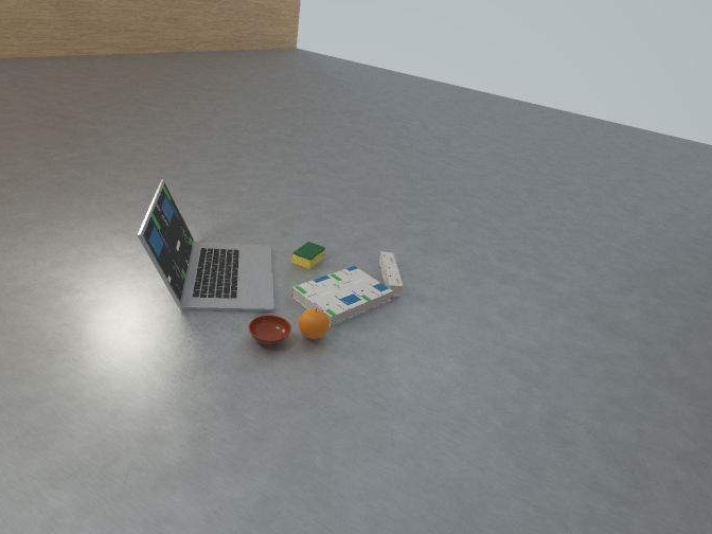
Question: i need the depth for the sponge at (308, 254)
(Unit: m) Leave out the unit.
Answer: 1.50

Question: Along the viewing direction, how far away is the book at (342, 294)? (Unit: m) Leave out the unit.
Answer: 1.35

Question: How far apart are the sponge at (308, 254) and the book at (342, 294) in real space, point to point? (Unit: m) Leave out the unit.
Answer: 0.21

